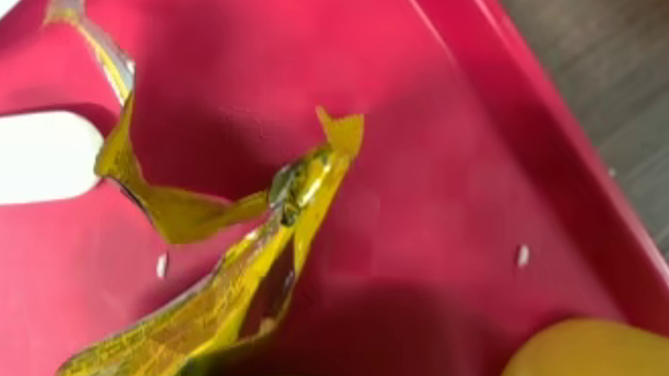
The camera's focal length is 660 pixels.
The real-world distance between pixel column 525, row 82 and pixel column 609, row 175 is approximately 36 millimetres.
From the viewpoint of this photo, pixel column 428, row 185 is 188 millimetres away.
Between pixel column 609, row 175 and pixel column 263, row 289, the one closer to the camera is pixel column 263, row 289.
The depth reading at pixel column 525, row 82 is 174 millimetres.
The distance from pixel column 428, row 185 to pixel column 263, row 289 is 63 millimetres.
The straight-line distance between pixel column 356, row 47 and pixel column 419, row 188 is 43 millimetres.
